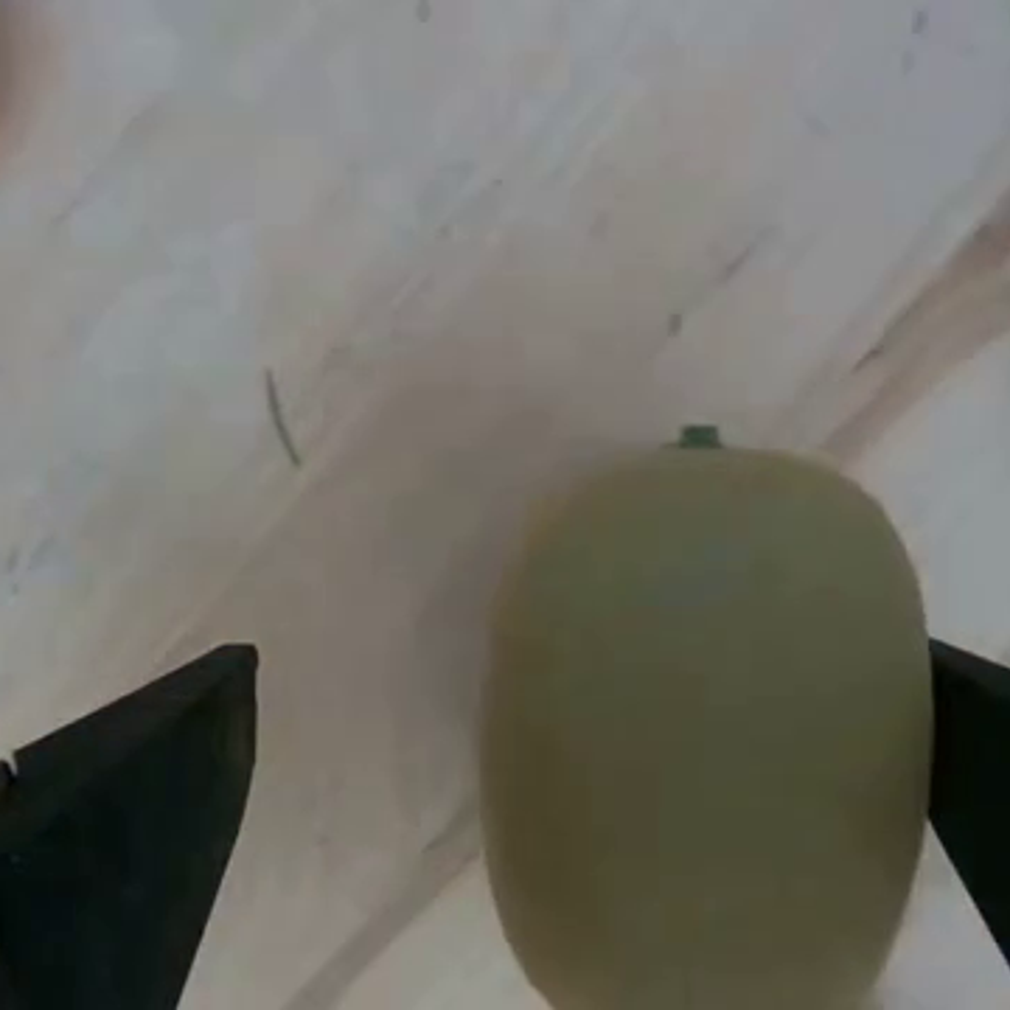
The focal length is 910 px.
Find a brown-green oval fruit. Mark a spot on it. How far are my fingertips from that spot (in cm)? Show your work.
Where the fingertips would meet: at (571, 673), depth ≈ 11.0 cm
Brown-green oval fruit: at (708, 733), depth ≈ 9.1 cm
Forward = object depth − fingertip depth = 9.1 − 11.0 = -1.9 cm
Right of the fingertips ≈ 1.2 cm
Down from the fingertips ≈ 0.3 cm
Distance = √(forward² + right² + down²) = √((-1.9)² + 1.2² + 0.3²) = 2.3 cm
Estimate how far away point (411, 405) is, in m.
0.127
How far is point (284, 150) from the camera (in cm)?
12.1
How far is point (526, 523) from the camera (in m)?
0.130
